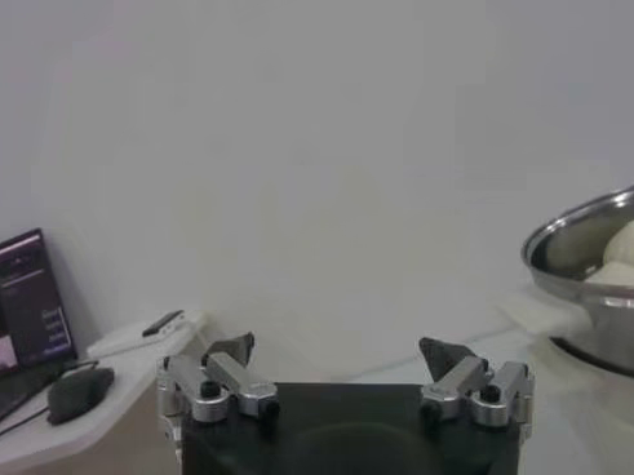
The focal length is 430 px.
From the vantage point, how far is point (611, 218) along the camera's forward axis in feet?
1.56

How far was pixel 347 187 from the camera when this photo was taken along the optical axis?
27.87 inches

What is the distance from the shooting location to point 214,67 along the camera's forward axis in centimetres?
70.2

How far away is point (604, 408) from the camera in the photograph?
1.159ft

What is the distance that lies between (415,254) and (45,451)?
22.11 inches

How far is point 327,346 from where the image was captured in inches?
30.09

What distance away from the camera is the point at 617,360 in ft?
1.04

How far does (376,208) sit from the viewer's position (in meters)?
0.71

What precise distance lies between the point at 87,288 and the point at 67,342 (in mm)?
102

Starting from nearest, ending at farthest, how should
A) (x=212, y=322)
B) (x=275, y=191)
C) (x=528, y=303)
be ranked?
(x=528, y=303) → (x=275, y=191) → (x=212, y=322)

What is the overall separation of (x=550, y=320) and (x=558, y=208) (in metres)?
0.40

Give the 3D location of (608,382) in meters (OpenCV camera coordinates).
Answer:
(0.232, 0.115, 0.331)

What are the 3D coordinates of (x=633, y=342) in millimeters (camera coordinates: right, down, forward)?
(226, 75, 298)

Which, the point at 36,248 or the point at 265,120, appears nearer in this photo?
the point at 265,120

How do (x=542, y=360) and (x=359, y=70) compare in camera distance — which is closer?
(x=542, y=360)

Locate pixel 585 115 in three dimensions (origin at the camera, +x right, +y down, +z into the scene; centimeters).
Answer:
(40.8, -18.5, 63.6)

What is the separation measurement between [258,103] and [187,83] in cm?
12.6

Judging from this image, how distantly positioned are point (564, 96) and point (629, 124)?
10.5 cm

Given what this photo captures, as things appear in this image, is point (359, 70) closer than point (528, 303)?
No

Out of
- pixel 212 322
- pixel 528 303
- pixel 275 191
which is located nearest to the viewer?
pixel 528 303

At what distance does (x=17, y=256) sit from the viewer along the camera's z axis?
78.3 centimetres

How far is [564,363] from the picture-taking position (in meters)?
0.37

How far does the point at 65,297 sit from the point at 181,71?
1.568ft
